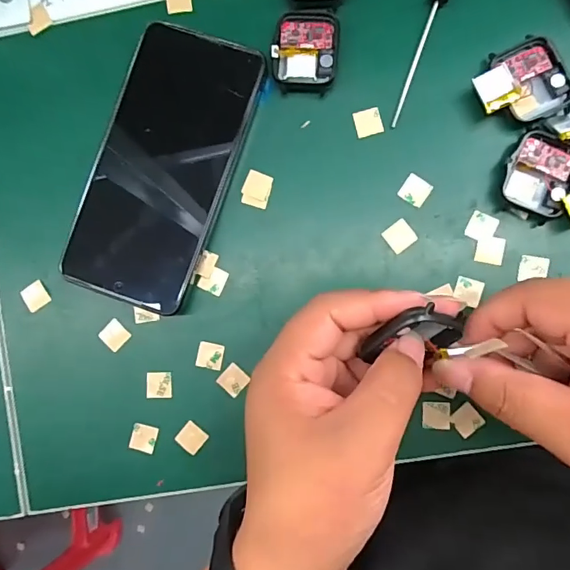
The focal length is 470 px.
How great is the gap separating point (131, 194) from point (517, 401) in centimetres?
23.2

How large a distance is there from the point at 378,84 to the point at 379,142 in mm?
34

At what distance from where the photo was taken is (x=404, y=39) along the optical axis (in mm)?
271

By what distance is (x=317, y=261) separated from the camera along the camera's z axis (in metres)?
0.279

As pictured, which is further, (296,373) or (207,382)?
(207,382)

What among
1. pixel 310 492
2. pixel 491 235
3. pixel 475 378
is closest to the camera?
pixel 310 492

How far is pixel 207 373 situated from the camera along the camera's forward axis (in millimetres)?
280

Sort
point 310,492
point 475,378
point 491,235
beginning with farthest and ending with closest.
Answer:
point 491,235, point 475,378, point 310,492

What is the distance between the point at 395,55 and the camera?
0.272 metres

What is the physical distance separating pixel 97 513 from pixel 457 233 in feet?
3.061

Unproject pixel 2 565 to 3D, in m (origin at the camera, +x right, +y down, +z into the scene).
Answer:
(-0.614, 0.607, 1.012)

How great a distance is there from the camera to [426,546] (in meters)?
0.246

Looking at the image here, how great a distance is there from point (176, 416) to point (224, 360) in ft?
0.146

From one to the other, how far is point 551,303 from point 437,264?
0.082 meters

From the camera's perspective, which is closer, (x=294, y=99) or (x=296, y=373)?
(x=296, y=373)

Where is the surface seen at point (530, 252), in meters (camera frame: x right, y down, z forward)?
(0.141, -0.019, 0.267)

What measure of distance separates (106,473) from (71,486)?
0.91 inches

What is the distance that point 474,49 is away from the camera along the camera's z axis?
269 millimetres

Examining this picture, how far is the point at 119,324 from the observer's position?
0.285m

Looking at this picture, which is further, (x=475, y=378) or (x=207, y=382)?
(x=207, y=382)

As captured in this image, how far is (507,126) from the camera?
10.42 inches

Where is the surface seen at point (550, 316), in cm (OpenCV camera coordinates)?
(11.0, 1.3, 19.4)

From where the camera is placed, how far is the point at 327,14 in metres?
0.272
